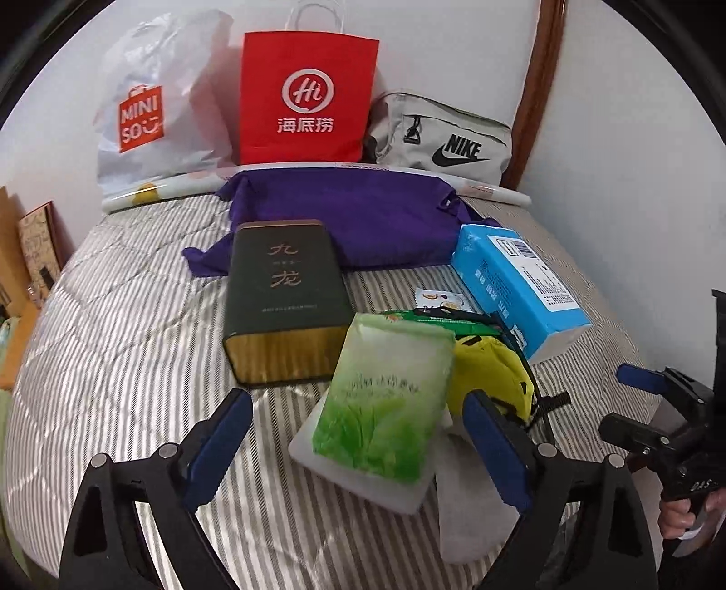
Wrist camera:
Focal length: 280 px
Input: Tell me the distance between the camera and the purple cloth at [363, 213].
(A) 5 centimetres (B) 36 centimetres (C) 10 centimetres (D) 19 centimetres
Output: B
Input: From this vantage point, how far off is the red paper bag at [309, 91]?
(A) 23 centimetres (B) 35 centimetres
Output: B
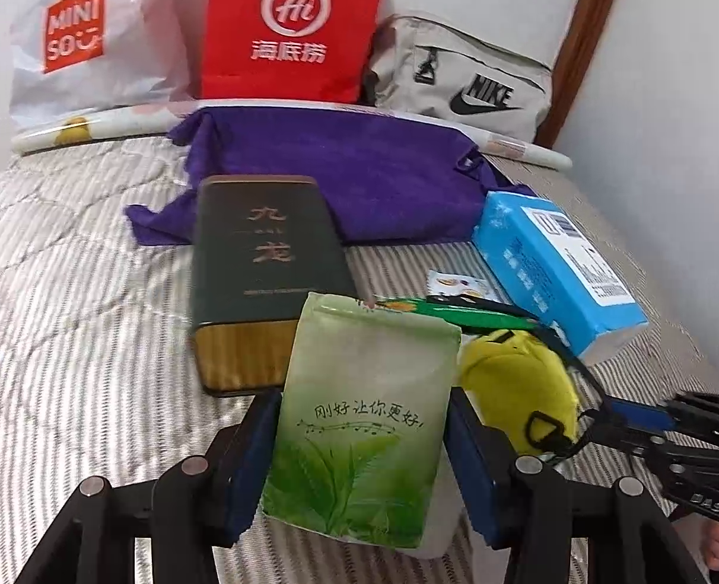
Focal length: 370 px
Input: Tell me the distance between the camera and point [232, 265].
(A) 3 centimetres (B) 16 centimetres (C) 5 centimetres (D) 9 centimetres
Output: B
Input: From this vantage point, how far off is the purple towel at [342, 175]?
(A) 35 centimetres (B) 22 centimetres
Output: A
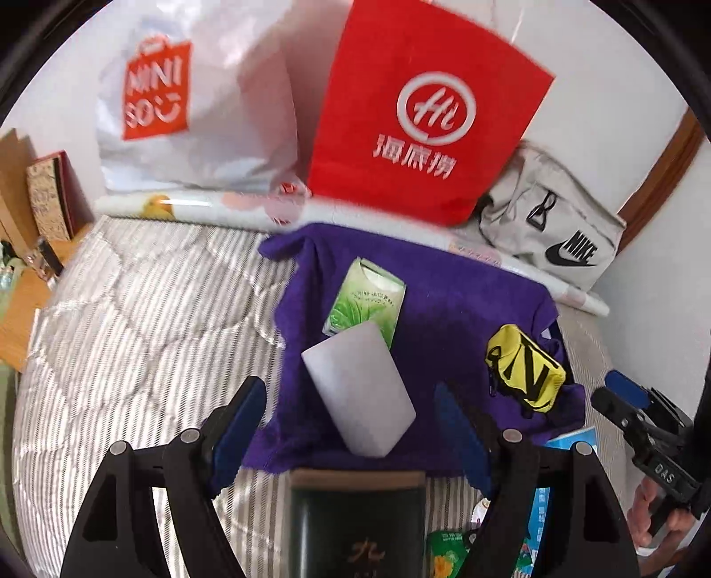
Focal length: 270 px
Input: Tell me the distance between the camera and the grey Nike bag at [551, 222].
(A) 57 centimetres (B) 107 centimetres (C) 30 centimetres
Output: C
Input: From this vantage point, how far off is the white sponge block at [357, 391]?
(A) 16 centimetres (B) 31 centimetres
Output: A
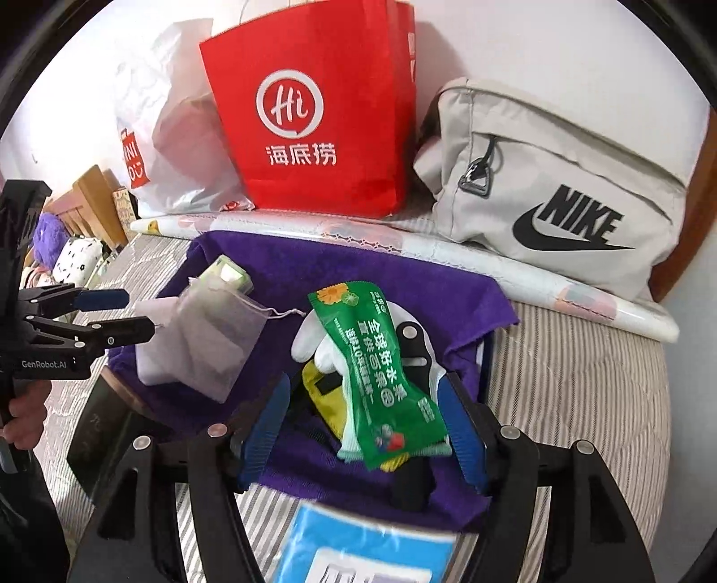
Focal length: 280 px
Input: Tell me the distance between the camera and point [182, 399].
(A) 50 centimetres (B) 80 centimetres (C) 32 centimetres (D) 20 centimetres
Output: D
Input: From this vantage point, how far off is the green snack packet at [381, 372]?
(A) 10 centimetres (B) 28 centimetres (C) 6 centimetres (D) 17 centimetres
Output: D
